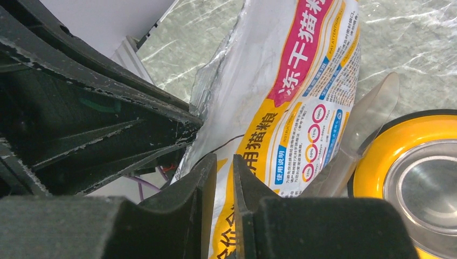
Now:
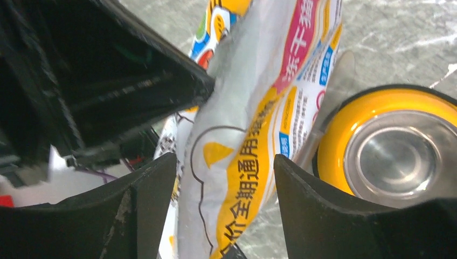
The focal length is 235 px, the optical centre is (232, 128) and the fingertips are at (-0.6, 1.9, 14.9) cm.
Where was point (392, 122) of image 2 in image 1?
[441, 150]
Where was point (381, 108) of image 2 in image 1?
[429, 135]
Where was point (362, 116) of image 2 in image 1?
[406, 141]
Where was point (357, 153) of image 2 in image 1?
[399, 180]
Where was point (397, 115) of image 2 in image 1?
[447, 144]
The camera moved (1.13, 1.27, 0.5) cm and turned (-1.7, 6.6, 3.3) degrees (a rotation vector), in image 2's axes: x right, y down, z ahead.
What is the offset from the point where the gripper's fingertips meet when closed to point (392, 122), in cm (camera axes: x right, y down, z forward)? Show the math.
Match in image 1: (441, 150)
Lens distortion: small
Corrected for the turn = (441, 150) rotated by (1.7, -6.6, -3.3) degrees = (397, 131)
Parallax in y = 131 - 122 = 9 px, too small to triangulate
Depth ≈ 30.6 cm
Right of the camera ≈ 21.1 cm
Down from the camera ≈ -0.8 cm
From the fingertips = (right, down, depth) - fingertips = (21.1, -0.8, 30.6) - (-0.6, 1.9, 14.9) = (21.7, -2.7, 15.7) cm
Between the fingers? no
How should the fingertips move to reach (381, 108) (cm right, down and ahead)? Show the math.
Match in image 1: (429, 135)
Lens distortion: small
Corrected for the turn = (429, 135) rotated by (1.7, -6.6, -3.3) degrees = (387, 118)
Parallax in y = 118 - 108 = 10 px
Pixels from centre = 118 - 128 = -10 px
Depth = (focal length × move down - pixels from centre × move ahead) / parallax = (235 × 1.27 - (-10) × 0.5) / 10 = (298.45 - (-5)) / 10 = 303.45 / 10 = 30.3 cm
Right of the camera ≈ 19.5 cm
Down from the camera ≈ -2.6 cm
From the fingertips = (right, down, depth) - fingertips = (19.5, -2.6, 30.3) - (-0.6, 1.9, 14.9) = (20.1, -4.5, 15.4) cm
Between the fingers? no
